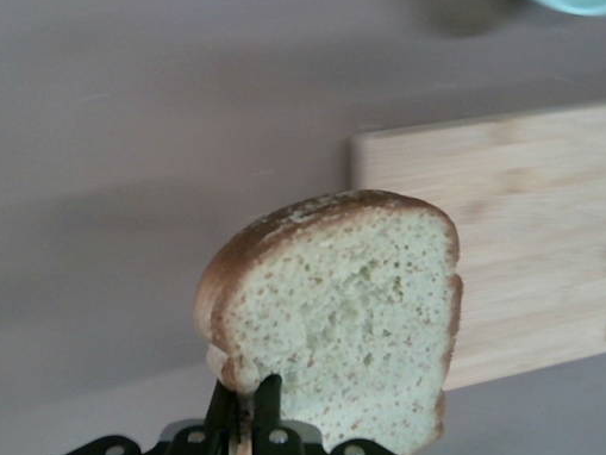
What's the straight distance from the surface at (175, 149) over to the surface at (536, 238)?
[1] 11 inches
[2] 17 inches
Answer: 1
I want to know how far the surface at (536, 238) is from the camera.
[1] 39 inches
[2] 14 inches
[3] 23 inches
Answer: 2
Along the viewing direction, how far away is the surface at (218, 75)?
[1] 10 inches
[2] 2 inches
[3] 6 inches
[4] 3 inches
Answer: 1
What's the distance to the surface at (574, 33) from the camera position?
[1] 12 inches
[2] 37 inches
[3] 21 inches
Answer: 1
